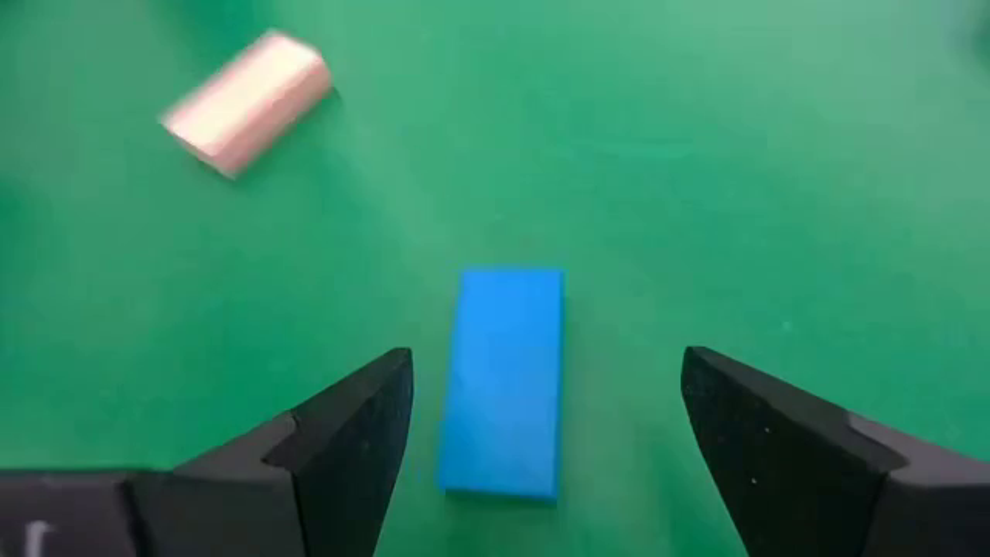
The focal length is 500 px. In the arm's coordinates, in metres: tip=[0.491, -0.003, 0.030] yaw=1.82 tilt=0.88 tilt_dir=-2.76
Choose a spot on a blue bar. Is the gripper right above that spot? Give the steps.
Blue bar: at (501, 379)
Going straight down, the gripper lands at: (550, 392)
Error right in the picture ≈ -0.012 m
Error up in the picture ≈ 0.004 m
Picture right, in the arm's axes = (cos(yaw), sin(yaw)) = (cos(1.82), sin(1.82)) = (-0.247, 0.969)
Picture up, in the arm's axes = (-sin(yaw), cos(yaw)) = (-0.969, -0.247)
Move = error right * picture right + error up * picture up = -0.012 * (-0.247, 0.969) + 0.004 * (-0.969, -0.247) = (-0.001, -0.013) m
New position = tip + move = (0.491, -0.003) + (-0.001, -0.013) = (0.490, -0.016) m
Distance to move = sqrt((-0.001)^2 + (-0.013)^2) = 0.013 m
Lined up (within 0.02 m)? 0.013 < 0.02, so yes
